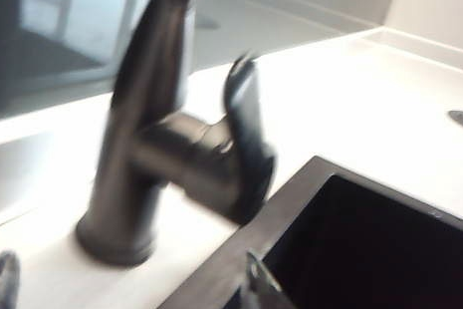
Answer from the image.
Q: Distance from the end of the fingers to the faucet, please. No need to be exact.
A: Around 12 cm.
